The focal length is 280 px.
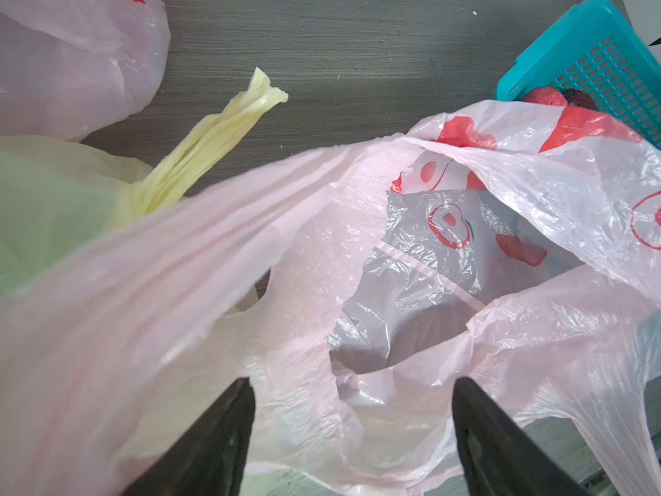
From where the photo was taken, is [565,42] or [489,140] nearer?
[489,140]

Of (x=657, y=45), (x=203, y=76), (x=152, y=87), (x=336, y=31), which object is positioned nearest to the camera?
(x=152, y=87)

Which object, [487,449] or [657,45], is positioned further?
[657,45]

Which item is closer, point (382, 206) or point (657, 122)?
point (382, 206)

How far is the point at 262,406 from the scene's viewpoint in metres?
0.194

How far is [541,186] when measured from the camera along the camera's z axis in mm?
167

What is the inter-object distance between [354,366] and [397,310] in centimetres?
6.7

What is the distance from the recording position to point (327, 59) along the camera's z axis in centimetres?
32.3

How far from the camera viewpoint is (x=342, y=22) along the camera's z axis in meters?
0.337

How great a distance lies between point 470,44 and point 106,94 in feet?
1.450

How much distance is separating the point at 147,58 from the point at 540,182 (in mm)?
299

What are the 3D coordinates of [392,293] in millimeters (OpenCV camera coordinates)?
(65, 43, 282)

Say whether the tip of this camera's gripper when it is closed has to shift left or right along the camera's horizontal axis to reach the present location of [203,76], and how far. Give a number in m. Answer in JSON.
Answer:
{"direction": "left", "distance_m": 0.134}

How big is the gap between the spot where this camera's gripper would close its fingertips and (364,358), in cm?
17.9

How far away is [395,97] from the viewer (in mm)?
338

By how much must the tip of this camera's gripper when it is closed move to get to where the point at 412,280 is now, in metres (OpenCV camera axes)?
(0.082, -0.016, 0.192)

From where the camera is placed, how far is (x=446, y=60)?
14.52 inches

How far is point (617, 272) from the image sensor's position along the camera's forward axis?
0.581ft

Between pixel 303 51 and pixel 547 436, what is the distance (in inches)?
19.66

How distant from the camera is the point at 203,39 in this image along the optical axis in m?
0.292

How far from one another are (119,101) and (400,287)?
28.2 centimetres

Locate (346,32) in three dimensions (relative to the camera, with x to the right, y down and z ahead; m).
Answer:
(0.021, -0.251, 0.337)

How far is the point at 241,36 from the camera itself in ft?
0.994

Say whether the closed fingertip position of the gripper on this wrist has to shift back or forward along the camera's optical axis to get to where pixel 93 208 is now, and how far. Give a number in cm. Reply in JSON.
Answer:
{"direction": "forward", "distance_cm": 4.4}

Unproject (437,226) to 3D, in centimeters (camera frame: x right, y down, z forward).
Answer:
(11.7, -2.2, 29.4)

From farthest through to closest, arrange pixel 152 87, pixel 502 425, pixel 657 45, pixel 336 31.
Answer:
pixel 657 45 → pixel 336 31 → pixel 152 87 → pixel 502 425

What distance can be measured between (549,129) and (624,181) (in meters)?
0.059
